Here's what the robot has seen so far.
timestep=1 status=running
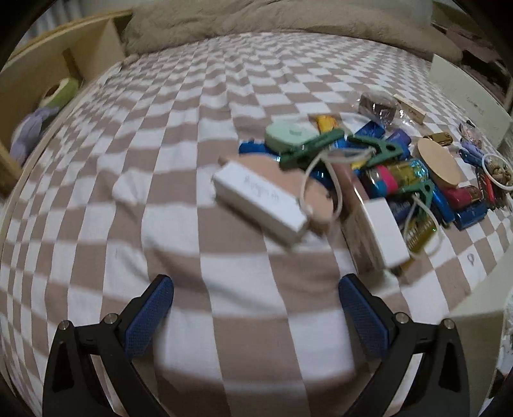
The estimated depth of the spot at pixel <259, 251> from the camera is 11.3 cm.
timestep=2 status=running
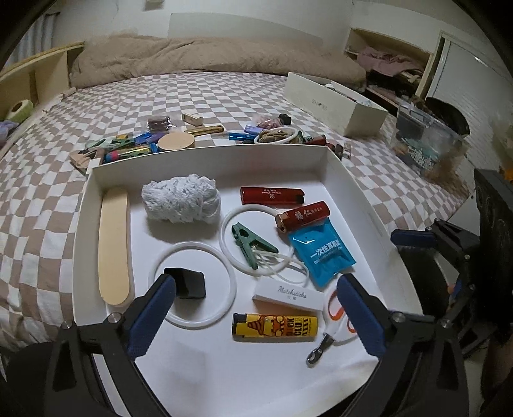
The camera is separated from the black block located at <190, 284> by 14.8 cm.
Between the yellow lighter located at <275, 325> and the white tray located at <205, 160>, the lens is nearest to the yellow lighter.
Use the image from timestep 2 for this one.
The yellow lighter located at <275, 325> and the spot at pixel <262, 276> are 4.6 cm apart.
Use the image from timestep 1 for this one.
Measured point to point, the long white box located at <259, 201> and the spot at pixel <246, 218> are 1.9 cm apart.
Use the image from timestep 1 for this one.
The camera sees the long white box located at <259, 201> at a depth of 11.0 cm.
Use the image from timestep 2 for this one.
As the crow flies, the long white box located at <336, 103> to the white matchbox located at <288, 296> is 55.5 cm.
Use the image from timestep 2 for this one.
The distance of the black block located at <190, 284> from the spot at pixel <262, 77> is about 106.8 cm.
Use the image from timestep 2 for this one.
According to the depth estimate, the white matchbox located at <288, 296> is 16.1 cm from the camera.
